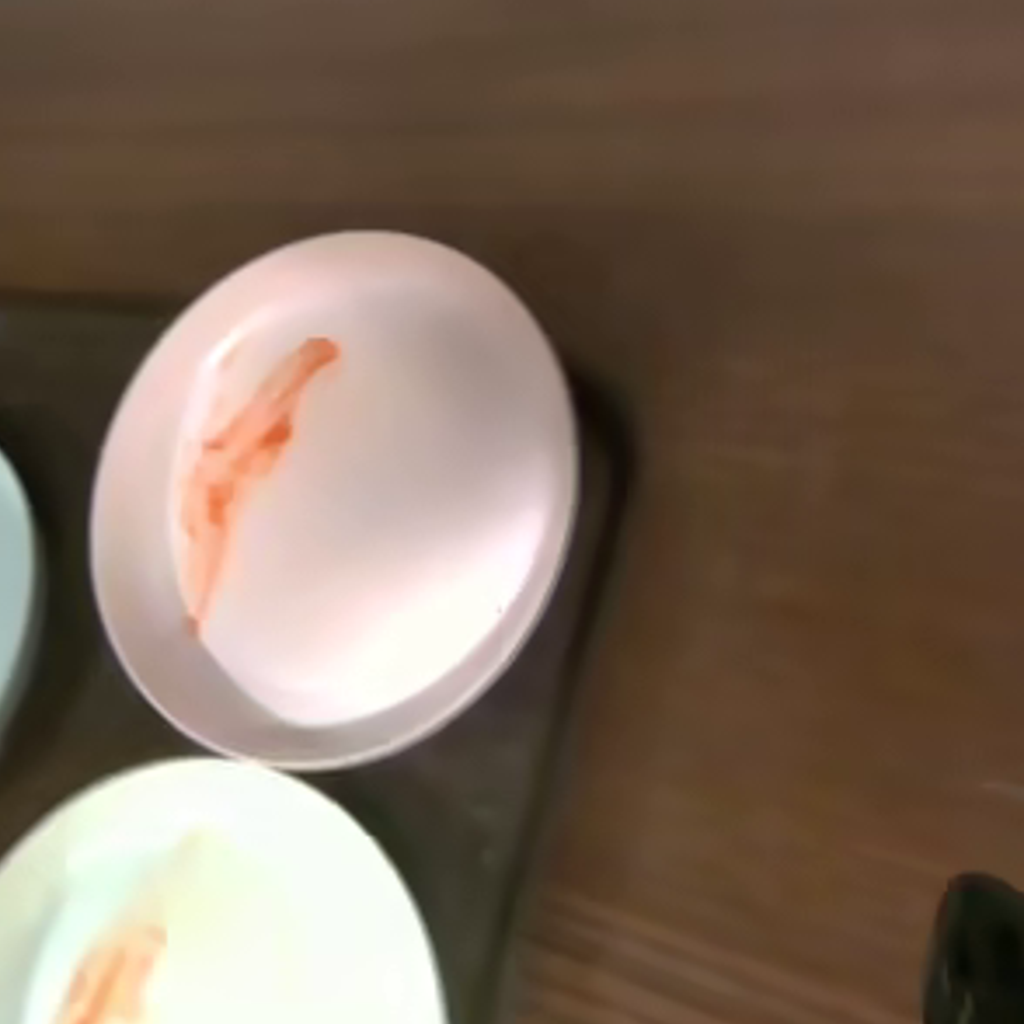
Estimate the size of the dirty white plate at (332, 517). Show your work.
True size: about 18.4 cm
Opposite edges: (273, 760), (397, 234)
Apparent size = sqrt((397 - 273)^2 + (760 - 234)^2) = 540 px
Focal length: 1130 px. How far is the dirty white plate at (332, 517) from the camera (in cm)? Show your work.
Distance from the camera = focal length * true size / apparent size = 1130 * 18.4 / 540 = 38.5 cm
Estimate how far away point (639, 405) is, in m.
0.378
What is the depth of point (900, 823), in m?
0.303
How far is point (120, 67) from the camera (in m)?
0.563
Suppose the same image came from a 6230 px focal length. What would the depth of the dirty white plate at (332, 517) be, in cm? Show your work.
Distance from the camera = focal length * true size / apparent size = 6230 * 18.4 / 540 = 212.3 cm
